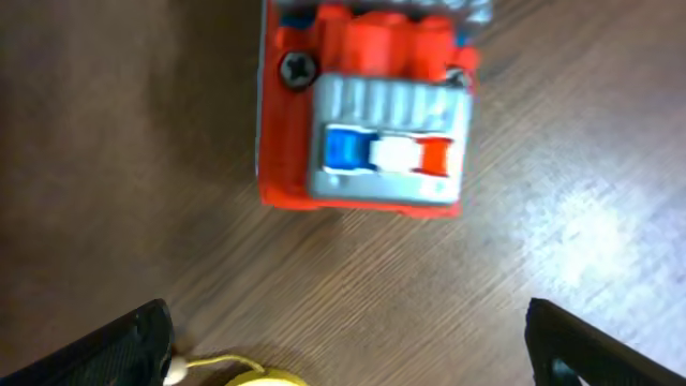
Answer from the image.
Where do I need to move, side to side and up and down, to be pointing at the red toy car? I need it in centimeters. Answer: 0.5 cm to the right / 5.6 cm up
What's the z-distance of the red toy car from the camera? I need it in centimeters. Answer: 6.7 cm
